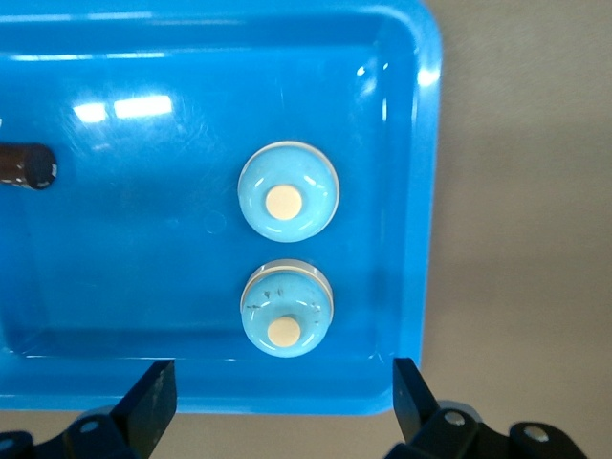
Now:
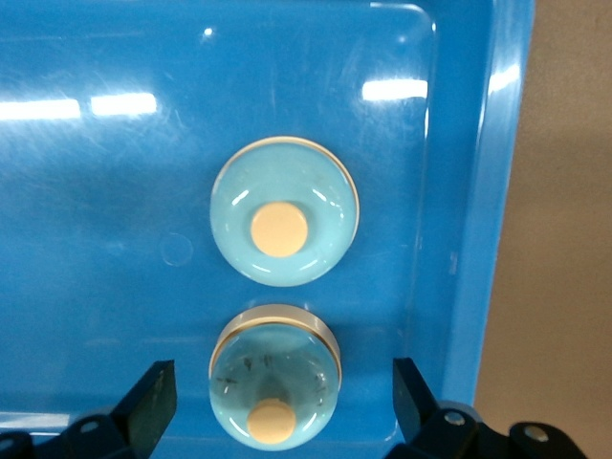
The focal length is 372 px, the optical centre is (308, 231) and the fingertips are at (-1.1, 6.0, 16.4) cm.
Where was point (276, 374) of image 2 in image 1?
[286, 301]
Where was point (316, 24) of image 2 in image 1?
[305, 62]
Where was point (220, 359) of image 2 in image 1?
[248, 293]
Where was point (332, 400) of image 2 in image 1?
[325, 320]
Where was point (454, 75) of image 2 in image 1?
[397, 92]
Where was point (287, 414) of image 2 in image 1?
[294, 326]
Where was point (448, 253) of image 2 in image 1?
[399, 218]
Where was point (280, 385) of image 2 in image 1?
[289, 308]
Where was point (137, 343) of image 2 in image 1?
[191, 289]
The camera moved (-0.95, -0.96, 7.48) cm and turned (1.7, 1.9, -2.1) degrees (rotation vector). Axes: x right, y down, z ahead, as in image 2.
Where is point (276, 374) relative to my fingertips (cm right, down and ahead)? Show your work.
Same point in image 1: (286, 301)
Lens distortion: small
Without the rotation = (286, 301) rotated by (-1.7, -1.9, 2.1) degrees = (271, 312)
Shift in y = 312 - 374 = -62 px
Pixels from centre = 312 - 231 = 81 px
Depth = (focal length * move down - pixels from centre * move ahead) / shift = (372 * (-0.96) - 81 * 7.48) / (-62) = (-357.12 - 605.88) / (-62) = -963 / (-62) = 15.5 cm
Right of the camera = (x - centre x) * depth / focal length = (276 - 308) * 15.5 / 372 = -1.3 cm
Down from the camera = (y - centre y) * depth / focal length = (374 - 231) * 15.5 / 372 = 6.0 cm
From the fingertips = (right, down, depth) - fingertips = (-1.3, 6.0, 15.5) - (-1.1, 6.0, 16.4) = (-0.2, 0.0, -0.9) cm
Would the fingertips close on that exact spot? yes
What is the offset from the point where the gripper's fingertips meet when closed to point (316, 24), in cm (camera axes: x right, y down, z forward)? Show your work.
Same point in image 1: (305, 62)
Lens distortion: small
Without the rotation = (305, 62) rotated by (-1.7, -1.9, 2.1) degrees = (299, 75)
Shift in y = 75 - 24 = 51 px
Pixels from centre = 75 - 231 = -156 px
Depth = (focal length * move down - pixels from centre * move ahead) / shift = (372 * (-0.96) - (-156) * 7.48) / 51 = (-357.12 - (-1166.88)) / 51 = 809.76 / 51 = 15.9 cm
Right of the camera = (x - centre x) * depth / focal length = (316 - 308) * 15.9 / 372 = 0.3 cm
Down from the camera = (y - centre y) * depth / focal length = (24 - 231) * 15.9 / 372 = -8.8 cm
From the fingertips = (right, down, depth) - fingertips = (0.3, -8.8, 15.9) - (-1.1, 6.0, 16.4) = (1.4, -14.8, -0.5) cm
Would the fingertips close on that exact spot? no
